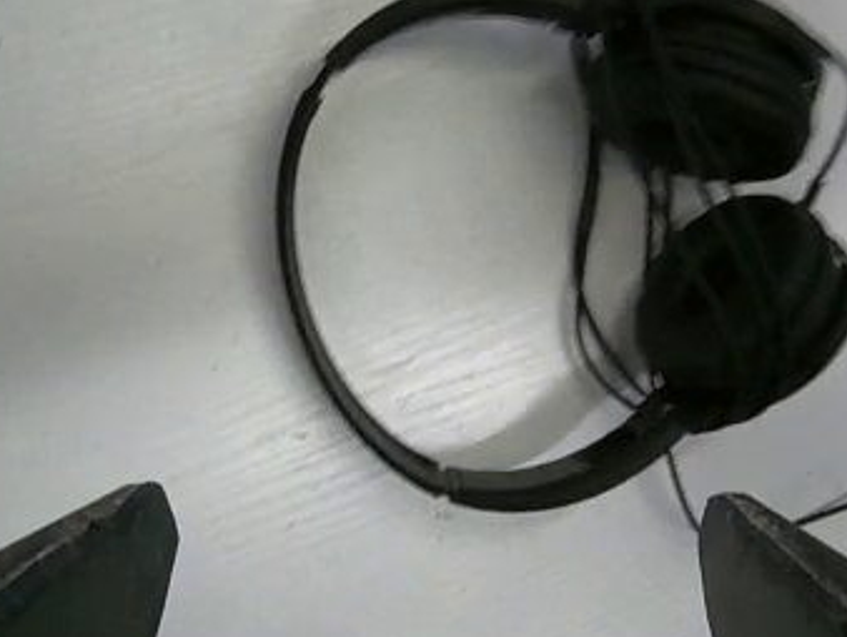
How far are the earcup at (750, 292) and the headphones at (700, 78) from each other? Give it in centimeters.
Close to 6.3cm.

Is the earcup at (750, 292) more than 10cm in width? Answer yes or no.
No.

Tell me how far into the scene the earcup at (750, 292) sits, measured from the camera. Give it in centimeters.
That's 29.2cm.

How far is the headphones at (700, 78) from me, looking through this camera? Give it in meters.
Maybe 0.272m.

